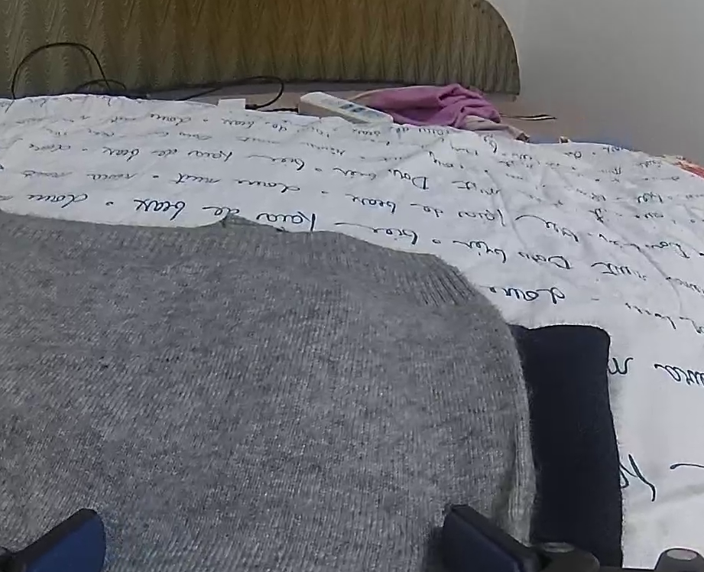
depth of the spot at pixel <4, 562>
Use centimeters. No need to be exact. 8 cm
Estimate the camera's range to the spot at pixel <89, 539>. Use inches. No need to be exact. 4 in
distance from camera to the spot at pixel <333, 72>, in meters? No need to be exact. 1.39 m
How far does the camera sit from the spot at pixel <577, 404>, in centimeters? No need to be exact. 18 cm
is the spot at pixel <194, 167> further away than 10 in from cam yes
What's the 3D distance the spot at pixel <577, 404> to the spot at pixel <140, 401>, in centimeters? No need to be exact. 14 cm
